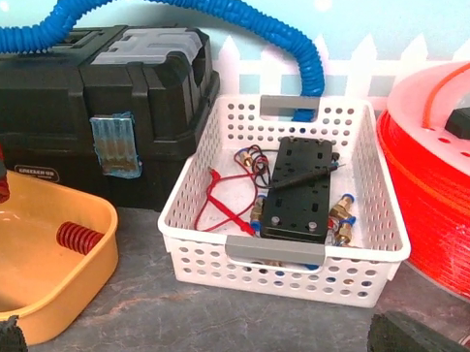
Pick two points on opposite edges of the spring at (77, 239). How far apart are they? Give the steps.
True size ≈ 2.8 cm
Edge pixels: (73, 249), (83, 226)
Apparent size = √((83 − 73)² + (249 − 226)²) = 25 px
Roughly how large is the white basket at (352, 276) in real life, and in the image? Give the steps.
True size ≈ 20.2 cm
Edge pixels: (179, 178), (399, 208)
Apparent size = √((399 − 179)² + (208 − 178)²) = 222 px
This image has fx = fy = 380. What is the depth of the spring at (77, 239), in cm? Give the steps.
Distance from the camera = focal length × true size ÷ apparent size = 380 × 2.8 ÷ 25 = 42.6 cm
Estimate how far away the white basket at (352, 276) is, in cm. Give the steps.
Distance from the camera = focal length × true size ÷ apparent size = 380 × 20.2 ÷ 222 = 34.6 cm
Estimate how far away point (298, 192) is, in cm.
43.5
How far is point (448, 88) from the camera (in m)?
0.390
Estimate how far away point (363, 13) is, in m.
0.448
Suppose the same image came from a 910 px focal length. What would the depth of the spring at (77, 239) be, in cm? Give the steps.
Distance from the camera = focal length × true size ÷ apparent size = 910 × 2.8 ÷ 25 = 101.9 cm
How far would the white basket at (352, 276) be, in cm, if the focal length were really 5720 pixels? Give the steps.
Distance from the camera = focal length × true size ÷ apparent size = 5720 × 20.2 ÷ 222 = 520.5 cm
